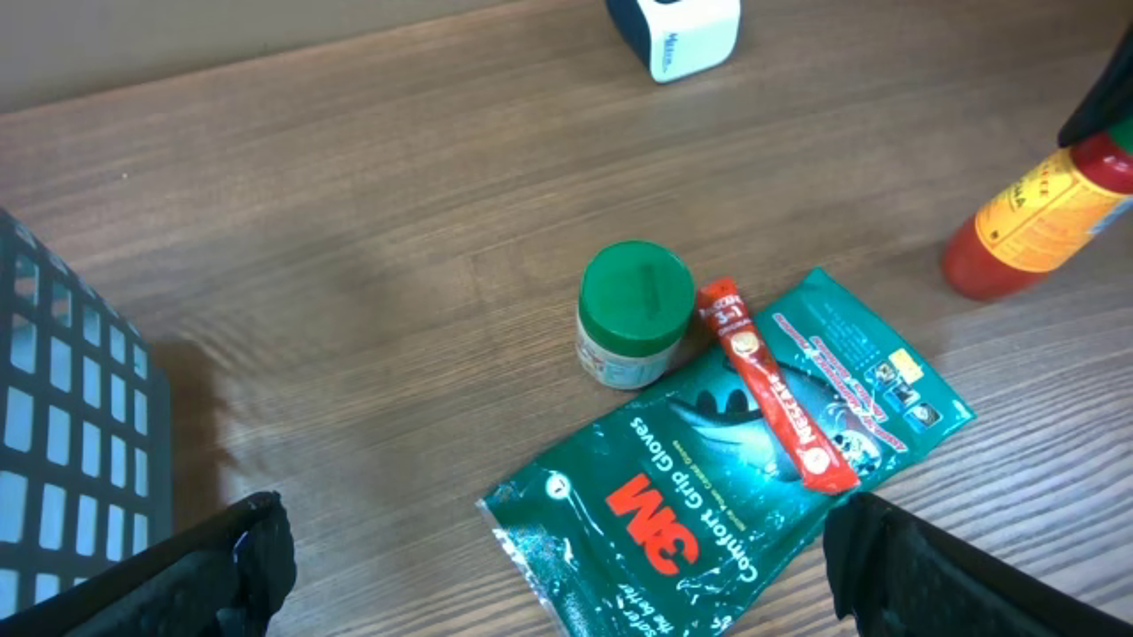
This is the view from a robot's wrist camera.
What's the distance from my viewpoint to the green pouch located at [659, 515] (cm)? 34 cm
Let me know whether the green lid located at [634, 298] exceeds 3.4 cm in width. yes
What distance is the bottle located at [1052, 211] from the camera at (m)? 0.33 m
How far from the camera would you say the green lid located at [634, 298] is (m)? 0.32 m
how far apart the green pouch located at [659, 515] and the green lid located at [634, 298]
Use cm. 13 cm
